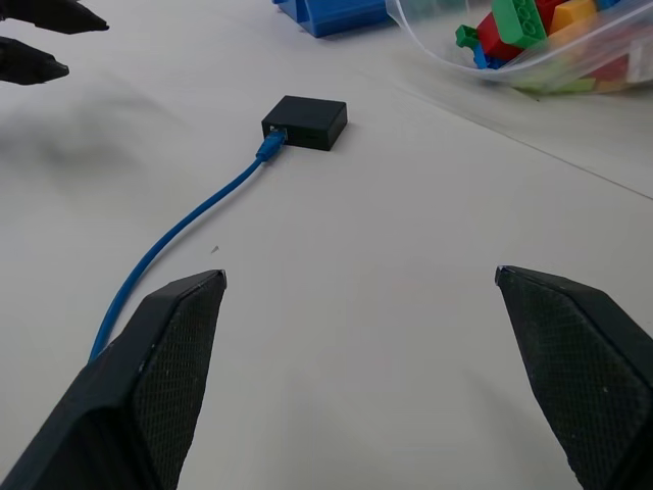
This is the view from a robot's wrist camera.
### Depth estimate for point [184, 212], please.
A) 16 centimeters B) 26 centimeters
B

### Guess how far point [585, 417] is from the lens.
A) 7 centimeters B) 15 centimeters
A

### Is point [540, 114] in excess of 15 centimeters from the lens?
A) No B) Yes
B

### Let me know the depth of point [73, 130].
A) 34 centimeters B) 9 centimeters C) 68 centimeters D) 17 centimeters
A

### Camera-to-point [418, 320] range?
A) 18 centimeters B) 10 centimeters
A

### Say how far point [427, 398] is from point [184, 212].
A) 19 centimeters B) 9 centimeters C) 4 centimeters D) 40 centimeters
A

